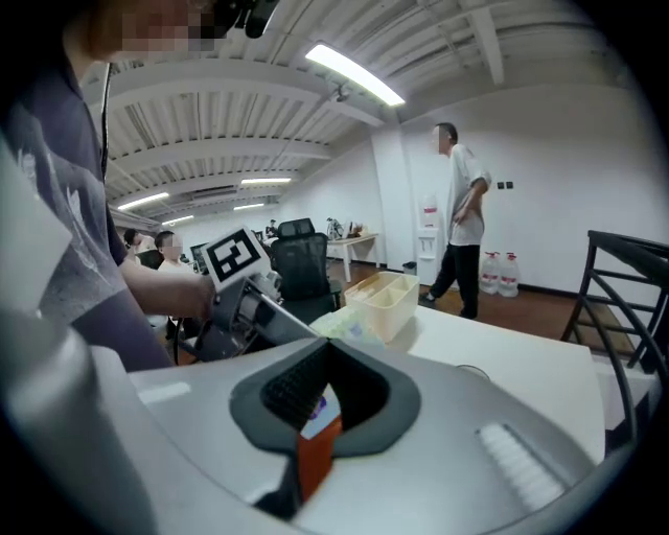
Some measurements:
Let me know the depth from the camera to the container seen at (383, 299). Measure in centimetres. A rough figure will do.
49 centimetres.
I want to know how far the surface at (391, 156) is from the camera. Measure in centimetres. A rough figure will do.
212 centimetres.
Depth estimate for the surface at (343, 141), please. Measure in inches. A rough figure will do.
111 inches.
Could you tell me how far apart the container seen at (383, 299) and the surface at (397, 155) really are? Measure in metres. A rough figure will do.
2.50 metres.
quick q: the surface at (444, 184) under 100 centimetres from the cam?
Nope.
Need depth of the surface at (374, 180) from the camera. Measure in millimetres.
2652 millimetres.
